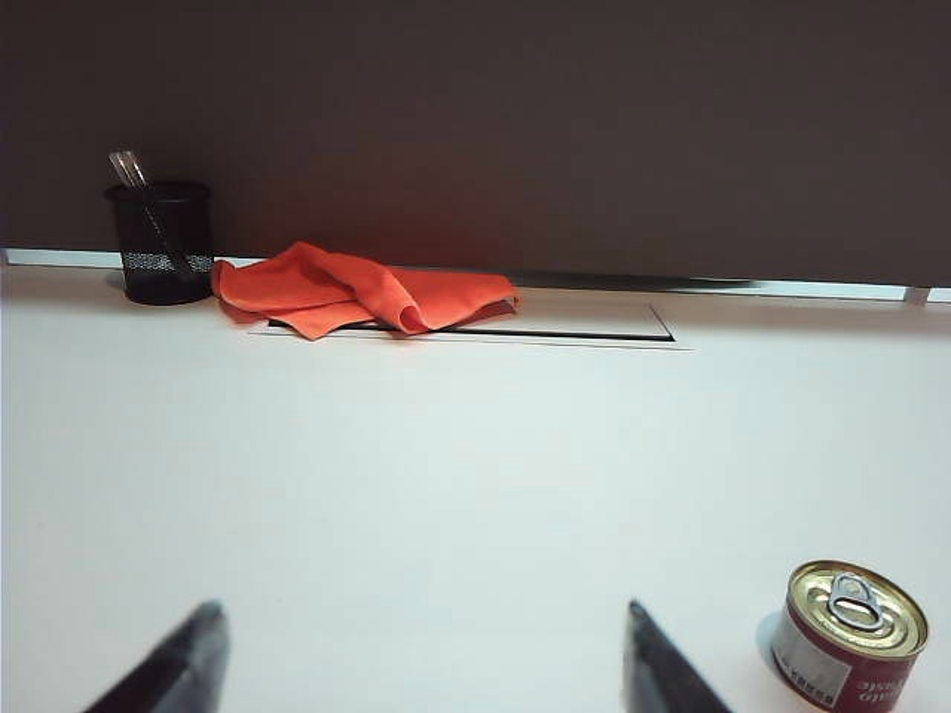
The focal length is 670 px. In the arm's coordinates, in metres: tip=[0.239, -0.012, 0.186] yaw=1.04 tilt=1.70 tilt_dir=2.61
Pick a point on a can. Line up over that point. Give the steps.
Can: at (850, 637)
Spot straight below the gripper: below the image
Offset right in the image ≈ 0.159 m
Offset up in the image ≈ 0.136 m
Image right, in the arm's axes = (cos(yaw), sin(yaw)) = (cos(1.04), sin(1.04)) = (0.506, 0.862)
Image up, in the arm's axes = (-sin(yaw), cos(yaw)) = (-0.862, 0.506)
Move = offset right × image right + offset up × image up = 0.159 × (0.506, 0.862) + 0.136 × (-0.862, 0.506) = (-0.037, 0.206) m
Target = tip + move = (0.239, -0.012) + (-0.037, 0.206) = (0.202, 0.194) m
Distance to move = √((-0.037)² + 0.206²) = 0.209 m
Already lined up (within 0.02 m)? 0.209 ≥ 0.02, so no
